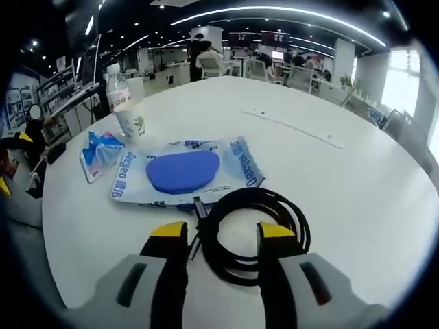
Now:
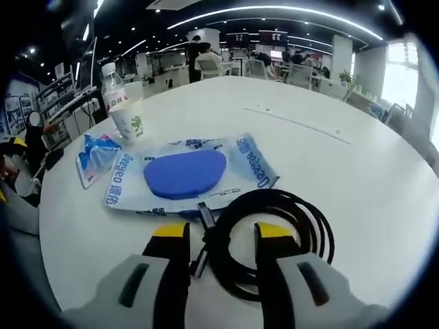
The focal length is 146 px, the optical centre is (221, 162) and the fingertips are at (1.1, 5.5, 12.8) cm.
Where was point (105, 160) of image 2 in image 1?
[109, 157]
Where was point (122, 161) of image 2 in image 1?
[126, 158]
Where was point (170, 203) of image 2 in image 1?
[169, 197]
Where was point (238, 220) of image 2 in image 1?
[227, 214]
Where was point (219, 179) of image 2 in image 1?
[212, 178]
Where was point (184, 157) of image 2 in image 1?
[183, 157]
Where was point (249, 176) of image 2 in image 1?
[239, 175]
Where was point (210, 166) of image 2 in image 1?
[205, 166]
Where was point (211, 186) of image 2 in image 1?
[205, 183]
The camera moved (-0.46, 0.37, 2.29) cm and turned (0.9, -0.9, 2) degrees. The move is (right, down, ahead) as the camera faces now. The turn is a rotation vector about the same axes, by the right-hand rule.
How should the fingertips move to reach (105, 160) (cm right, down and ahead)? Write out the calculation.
Same point in image 1: (109, 157)
Lens distortion: too large to triangulate
Depth ≈ 18.3 cm
Right of the camera ≈ -19.2 cm
Down from the camera ≈ -0.2 cm
Offset = (right, down, depth) − fingertips = (-19.2, -0.2, 18.3) − (1.1, 5.5, 12.8) = (-20.3, -5.7, 5.5) cm
Between the fingers? no
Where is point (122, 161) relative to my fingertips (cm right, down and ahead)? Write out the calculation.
Same point in image 1: (126, 158)
Lens distortion: too large to triangulate
Depth ≈ 17.4 cm
Right of the camera ≈ -14.3 cm
Down from the camera ≈ -0.1 cm
Offset = (right, down, depth) − fingertips = (-14.3, -0.1, 17.4) − (1.1, 5.5, 12.8) = (-15.4, -5.6, 4.6) cm
Between the fingers? no
